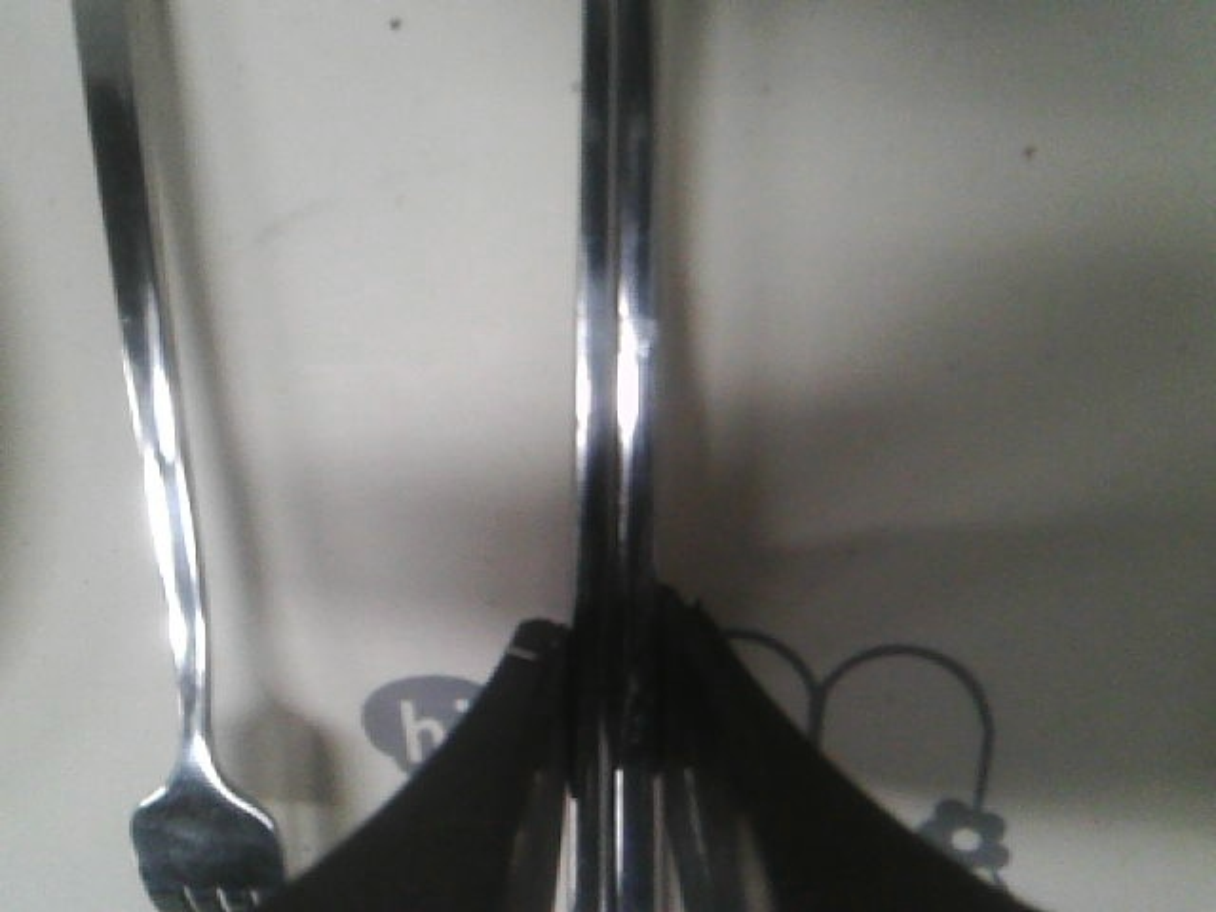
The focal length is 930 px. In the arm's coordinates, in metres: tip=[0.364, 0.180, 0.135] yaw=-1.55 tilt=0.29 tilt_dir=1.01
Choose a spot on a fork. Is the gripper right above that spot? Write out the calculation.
Fork: pixel (209, 850)
Going straight down, the gripper lands at: (635, 672)
Offset right in the picture ≈ -0.061 m
Offset up in the picture ≈ -0.029 m
Picture right, in the arm's axes = (cos(yaw), sin(yaw)) = (cos(-1.55), sin(-1.55)) = (0.021, -1.000)
Picture up, in the arm's axes = (-sin(yaw), cos(yaw)) = (1.000, 0.021)
Move = offset right * picture right + offset up * picture up = -0.061 * (0.021, -1.000) + (-0.029) * (1.000, 0.021) = (-0.030, 0.060) m
Goal = tip + move = (0.364, 0.180) + (-0.030, 0.060) = (0.334, 0.240) m
Distance to move = sqrt((-0.030)^2 + 0.060^2) = 0.067 m
Lined up (within 0.02 m)? 0.067 >= 0.02, so no
